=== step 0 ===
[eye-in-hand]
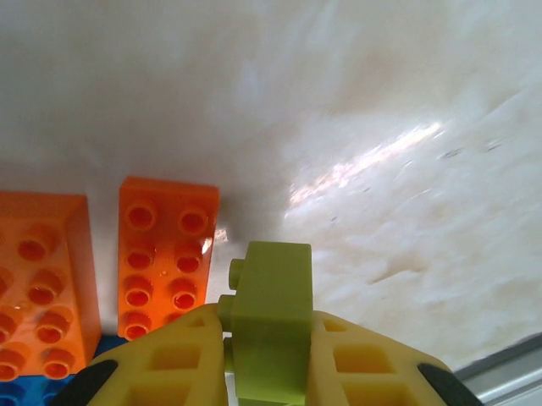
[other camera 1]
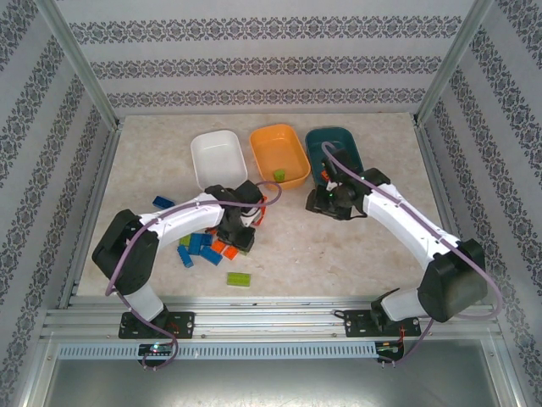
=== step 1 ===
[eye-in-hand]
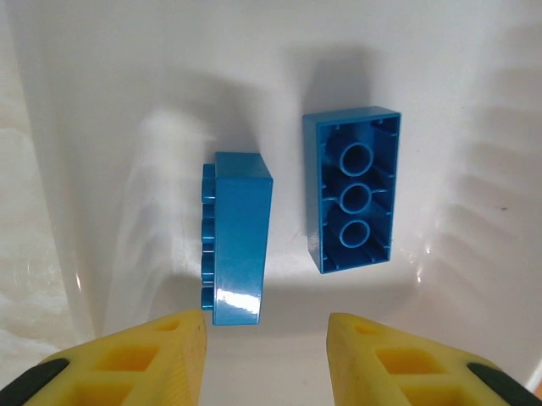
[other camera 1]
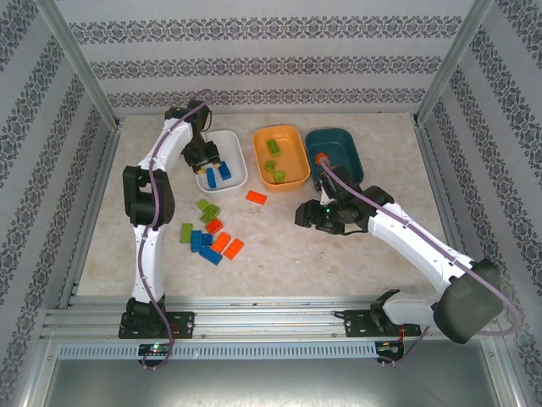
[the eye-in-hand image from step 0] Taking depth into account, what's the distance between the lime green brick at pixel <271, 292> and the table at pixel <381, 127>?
7.1 centimetres

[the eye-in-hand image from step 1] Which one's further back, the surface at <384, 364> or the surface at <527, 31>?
the surface at <527, 31>

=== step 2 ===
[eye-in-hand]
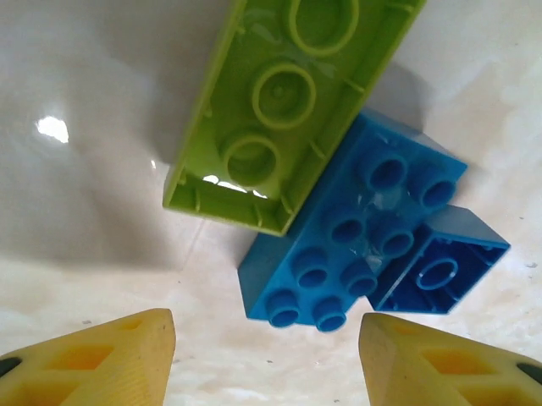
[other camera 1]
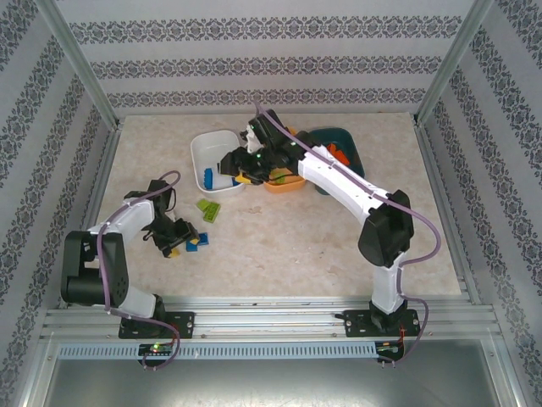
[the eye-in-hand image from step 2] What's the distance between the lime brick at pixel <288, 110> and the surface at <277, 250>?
3.7 centimetres

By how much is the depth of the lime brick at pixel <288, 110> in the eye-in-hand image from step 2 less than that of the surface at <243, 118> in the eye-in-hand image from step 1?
6.1 centimetres

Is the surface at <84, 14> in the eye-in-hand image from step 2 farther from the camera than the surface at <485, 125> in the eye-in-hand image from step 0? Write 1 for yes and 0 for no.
0

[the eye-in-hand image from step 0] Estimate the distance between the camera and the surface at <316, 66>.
10.5 centimetres

